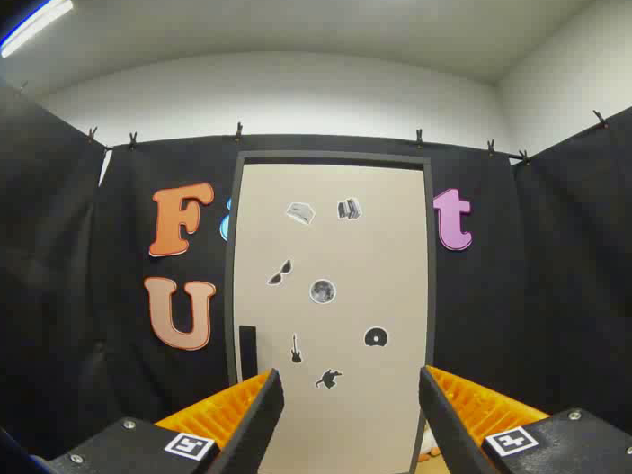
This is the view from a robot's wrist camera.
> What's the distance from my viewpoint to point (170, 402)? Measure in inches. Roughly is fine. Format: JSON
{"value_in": 34}
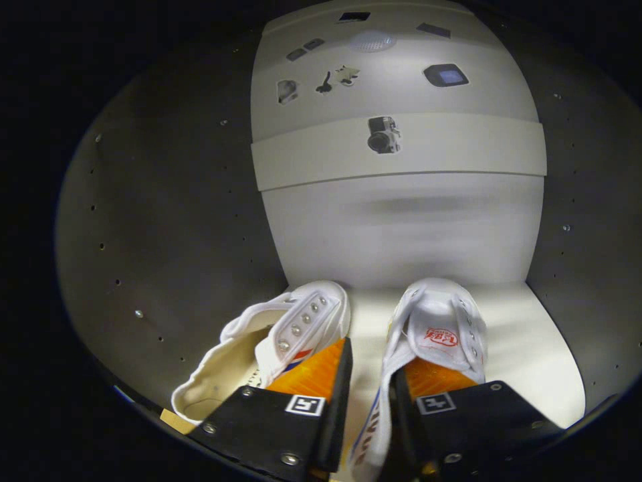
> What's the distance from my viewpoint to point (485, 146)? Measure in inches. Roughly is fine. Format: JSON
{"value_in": 6}
